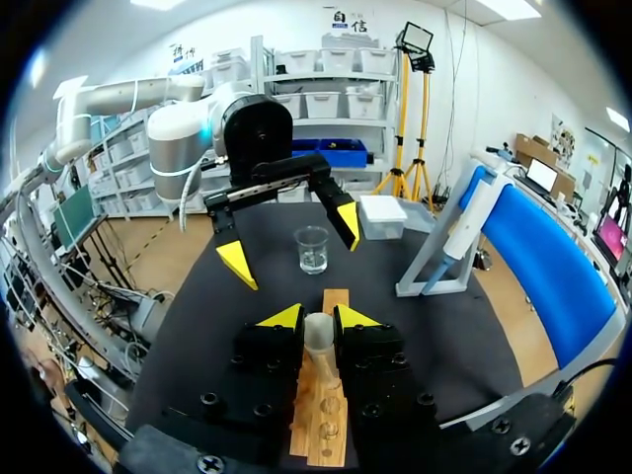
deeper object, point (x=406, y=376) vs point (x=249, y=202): point (x=249, y=202)
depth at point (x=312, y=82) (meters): 1.68
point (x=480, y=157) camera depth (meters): 1.63
